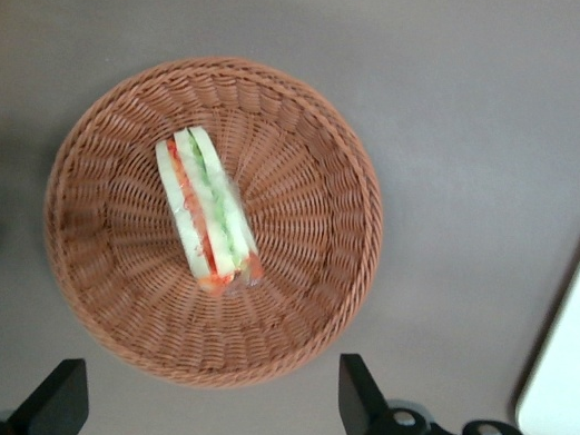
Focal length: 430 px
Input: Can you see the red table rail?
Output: no
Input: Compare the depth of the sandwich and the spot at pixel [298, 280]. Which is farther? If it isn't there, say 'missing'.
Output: the spot at pixel [298, 280]
